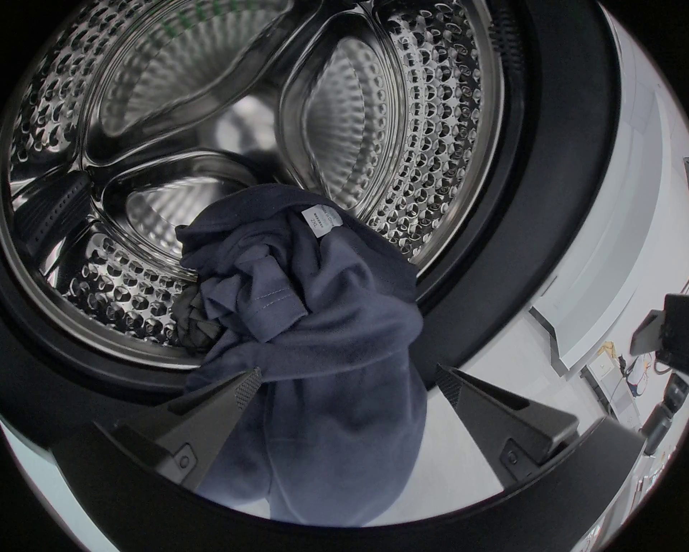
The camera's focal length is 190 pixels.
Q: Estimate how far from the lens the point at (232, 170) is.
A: 204 mm
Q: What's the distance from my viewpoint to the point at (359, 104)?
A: 224 mm
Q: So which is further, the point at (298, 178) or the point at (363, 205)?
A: the point at (363, 205)
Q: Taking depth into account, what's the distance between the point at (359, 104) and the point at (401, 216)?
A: 196 mm
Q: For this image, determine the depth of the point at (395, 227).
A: 307 mm
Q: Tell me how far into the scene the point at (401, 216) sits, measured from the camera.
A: 298 mm
